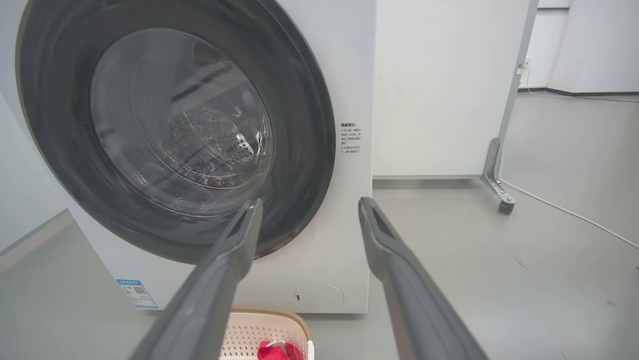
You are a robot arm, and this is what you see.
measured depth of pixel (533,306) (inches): 23.9
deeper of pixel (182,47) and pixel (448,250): pixel (448,250)
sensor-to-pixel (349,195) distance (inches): 17.6
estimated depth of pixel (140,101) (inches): 16.9
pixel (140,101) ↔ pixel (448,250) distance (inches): 35.7
